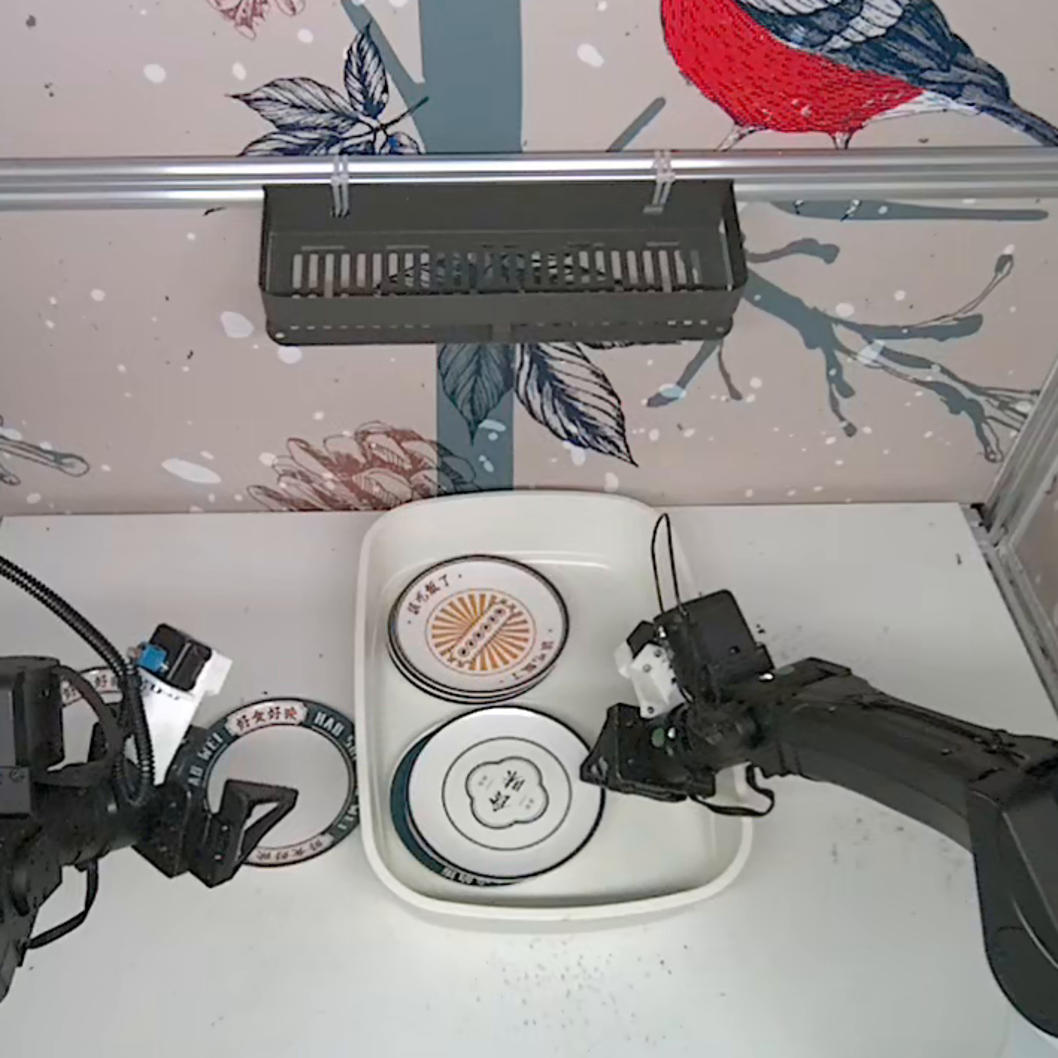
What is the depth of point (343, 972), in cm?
90.8
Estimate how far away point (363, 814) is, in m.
0.896
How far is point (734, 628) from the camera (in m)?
0.800
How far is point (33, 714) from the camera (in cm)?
60.6
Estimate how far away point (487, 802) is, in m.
0.986
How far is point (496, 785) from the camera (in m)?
0.993
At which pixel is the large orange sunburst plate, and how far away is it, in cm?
(466, 630), 110.5 cm
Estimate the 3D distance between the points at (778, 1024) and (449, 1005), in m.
0.268
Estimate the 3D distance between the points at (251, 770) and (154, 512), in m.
0.389
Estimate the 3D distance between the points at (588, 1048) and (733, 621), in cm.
35.9
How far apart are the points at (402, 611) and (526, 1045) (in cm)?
43.9
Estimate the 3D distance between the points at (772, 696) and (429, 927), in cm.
38.2
